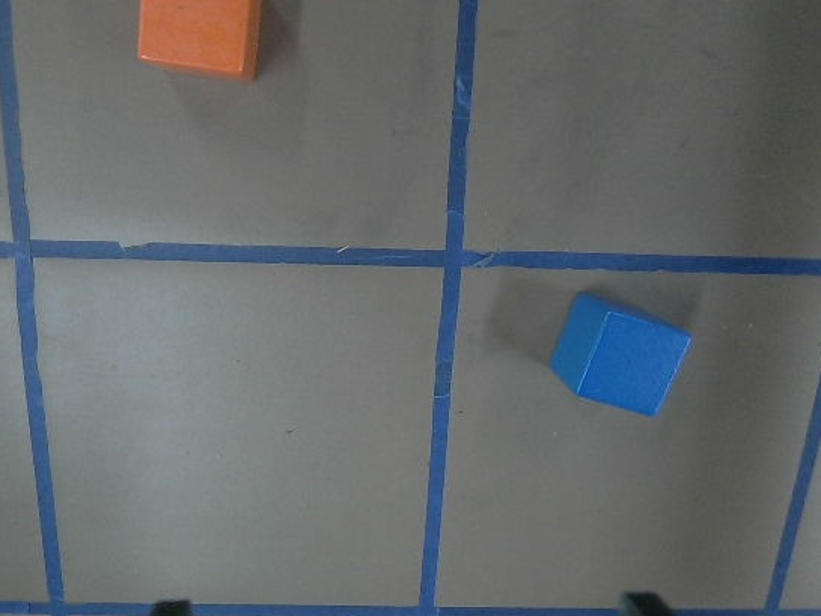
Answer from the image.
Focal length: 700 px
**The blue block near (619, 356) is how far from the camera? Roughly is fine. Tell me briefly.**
14 inches.

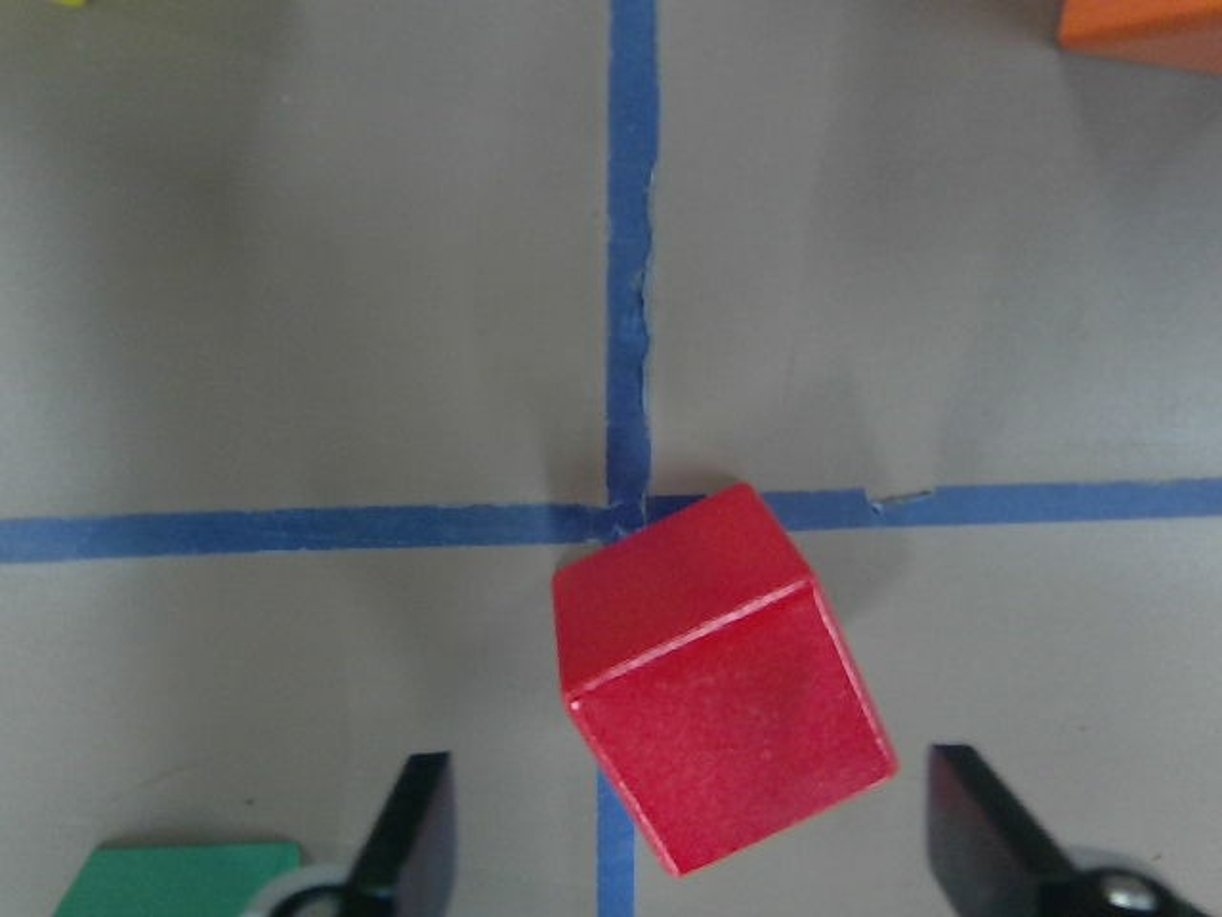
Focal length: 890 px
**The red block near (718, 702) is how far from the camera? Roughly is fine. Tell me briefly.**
6 inches.

